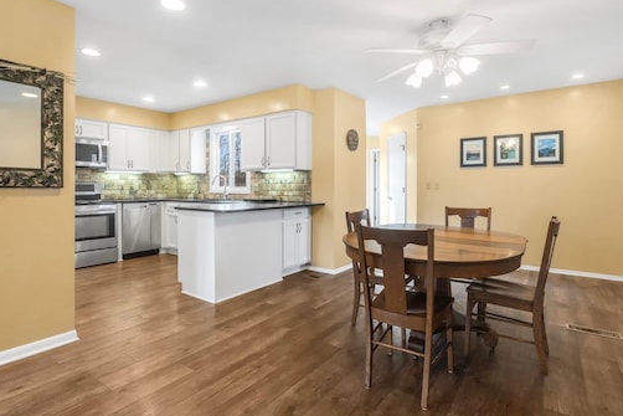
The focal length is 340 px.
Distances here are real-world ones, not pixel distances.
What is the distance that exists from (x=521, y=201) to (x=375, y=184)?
14.0ft

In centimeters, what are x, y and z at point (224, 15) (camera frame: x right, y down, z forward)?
(-70, -154, 264)

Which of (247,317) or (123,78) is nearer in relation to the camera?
(247,317)

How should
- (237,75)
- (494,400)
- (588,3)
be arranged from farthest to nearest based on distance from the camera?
(237,75), (588,3), (494,400)

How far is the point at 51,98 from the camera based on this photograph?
2437mm

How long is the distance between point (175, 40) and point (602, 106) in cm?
515

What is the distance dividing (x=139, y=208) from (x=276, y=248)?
2.72 m

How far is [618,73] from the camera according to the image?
156 inches

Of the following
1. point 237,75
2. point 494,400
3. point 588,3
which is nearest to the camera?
point 494,400

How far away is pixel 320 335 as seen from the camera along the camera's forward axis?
9.12 feet

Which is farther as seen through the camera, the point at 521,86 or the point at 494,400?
the point at 521,86

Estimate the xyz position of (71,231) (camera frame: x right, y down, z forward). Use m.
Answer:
(-1.86, 0.18, 2.63)

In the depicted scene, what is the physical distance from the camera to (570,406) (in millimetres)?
1906

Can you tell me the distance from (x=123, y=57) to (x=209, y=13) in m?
1.55

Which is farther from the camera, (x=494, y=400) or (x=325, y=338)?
(x=325, y=338)

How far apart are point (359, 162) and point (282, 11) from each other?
2872 mm

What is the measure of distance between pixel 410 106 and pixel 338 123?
5.61 feet

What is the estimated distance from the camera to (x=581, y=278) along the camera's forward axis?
4.44 m

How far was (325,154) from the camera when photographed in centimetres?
465

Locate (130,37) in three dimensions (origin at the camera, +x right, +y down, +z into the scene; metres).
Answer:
(-1.68, -1.59, 3.08)

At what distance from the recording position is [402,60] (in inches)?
142

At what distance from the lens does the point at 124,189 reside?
5993mm

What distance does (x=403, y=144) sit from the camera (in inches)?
247
